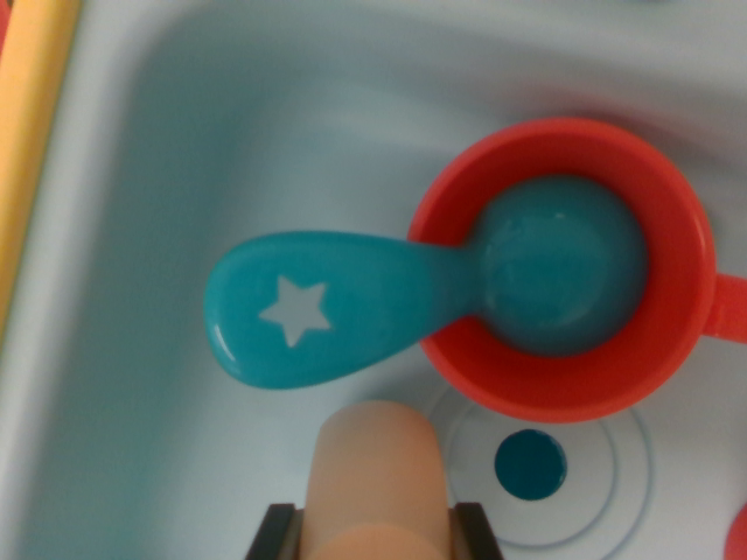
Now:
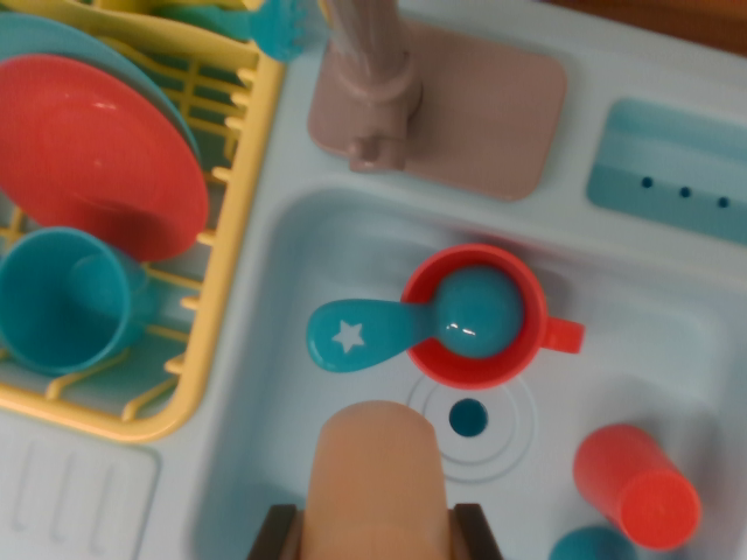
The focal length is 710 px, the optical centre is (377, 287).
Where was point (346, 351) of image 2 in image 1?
[290, 344]
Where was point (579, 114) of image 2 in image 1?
out of view
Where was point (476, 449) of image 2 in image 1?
[545, 523]
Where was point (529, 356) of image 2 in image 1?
[678, 352]
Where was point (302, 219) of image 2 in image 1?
[210, 82]
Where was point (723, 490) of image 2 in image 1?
out of view
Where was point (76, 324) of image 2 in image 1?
out of view
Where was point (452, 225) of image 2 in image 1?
[511, 87]
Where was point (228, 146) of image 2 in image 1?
out of view
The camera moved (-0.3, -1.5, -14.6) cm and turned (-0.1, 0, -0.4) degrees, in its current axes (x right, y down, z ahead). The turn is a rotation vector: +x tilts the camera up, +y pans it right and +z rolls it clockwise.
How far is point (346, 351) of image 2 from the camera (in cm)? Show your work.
In image 1: (290, 344)
Lens distortion: small
Without the rotation = (290, 344) rotated by (0.1, 0, 0.4) degrees = (290, 342)
Parallax in x = 290 − 346 = -56 px
Pixels from centre = 290 − 377 = -87 px
Depth = (focal length × move right − pixels from centre × move ahead) / parallax = (710 × (-0.3) − (-87) × (-14.6)) / (-56) = (-213 − 1270.2) / (-56) = -1483.2 / (-56) = 26.5 cm
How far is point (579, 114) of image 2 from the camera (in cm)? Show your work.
In image 1: out of view, so can't triangulate
Depth by eye ≈ 25.8 cm
